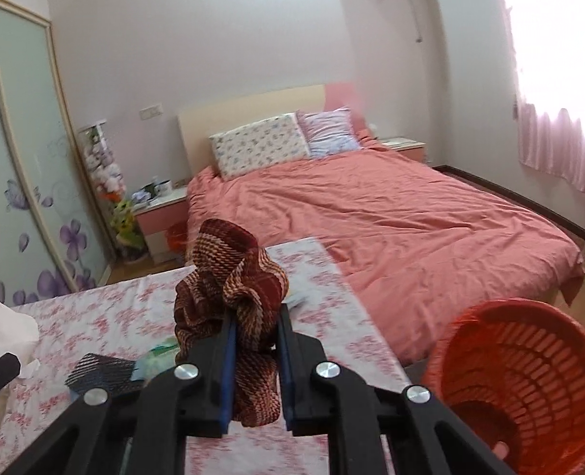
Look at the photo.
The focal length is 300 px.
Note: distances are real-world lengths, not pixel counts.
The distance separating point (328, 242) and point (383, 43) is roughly 2329 millimeters.
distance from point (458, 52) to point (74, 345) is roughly 3360 millimeters
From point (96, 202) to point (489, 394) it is 2641 millimeters.
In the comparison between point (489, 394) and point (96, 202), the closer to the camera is point (489, 394).
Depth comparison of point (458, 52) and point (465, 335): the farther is point (458, 52).
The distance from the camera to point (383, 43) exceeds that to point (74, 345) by 1909 millimeters.
